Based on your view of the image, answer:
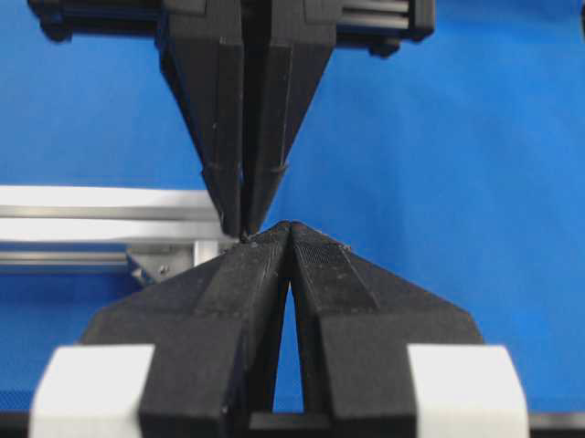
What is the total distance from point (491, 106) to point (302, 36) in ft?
0.84

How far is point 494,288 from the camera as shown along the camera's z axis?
308 millimetres

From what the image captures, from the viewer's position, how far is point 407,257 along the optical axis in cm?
31.2

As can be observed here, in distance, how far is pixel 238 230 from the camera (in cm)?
22.9

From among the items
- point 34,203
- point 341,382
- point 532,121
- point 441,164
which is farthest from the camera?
point 532,121

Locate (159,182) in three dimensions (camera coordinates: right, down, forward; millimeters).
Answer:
(-68, -18, 321)

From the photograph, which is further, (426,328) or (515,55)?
(515,55)

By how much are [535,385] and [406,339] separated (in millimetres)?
243

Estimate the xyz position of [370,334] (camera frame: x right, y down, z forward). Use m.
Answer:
(0.011, 0.014, 0.070)

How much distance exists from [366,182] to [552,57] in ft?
0.70

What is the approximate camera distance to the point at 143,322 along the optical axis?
0.07 m

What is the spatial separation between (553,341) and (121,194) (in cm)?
22.7

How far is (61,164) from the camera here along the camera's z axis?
0.32 meters

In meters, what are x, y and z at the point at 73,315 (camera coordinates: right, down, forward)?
(-0.096, 0.046, 0.269)

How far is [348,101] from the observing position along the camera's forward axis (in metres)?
0.38

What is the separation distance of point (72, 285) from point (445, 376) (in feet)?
0.81

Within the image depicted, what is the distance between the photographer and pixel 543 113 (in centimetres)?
40.1

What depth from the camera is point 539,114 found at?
0.40 meters

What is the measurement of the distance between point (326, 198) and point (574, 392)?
15.8 centimetres

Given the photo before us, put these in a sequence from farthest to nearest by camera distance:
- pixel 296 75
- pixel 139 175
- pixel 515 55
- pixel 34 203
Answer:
pixel 515 55 → pixel 139 175 → pixel 34 203 → pixel 296 75

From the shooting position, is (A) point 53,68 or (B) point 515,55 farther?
(B) point 515,55

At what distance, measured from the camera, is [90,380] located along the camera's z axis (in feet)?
0.21

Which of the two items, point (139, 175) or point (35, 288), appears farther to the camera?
point (139, 175)
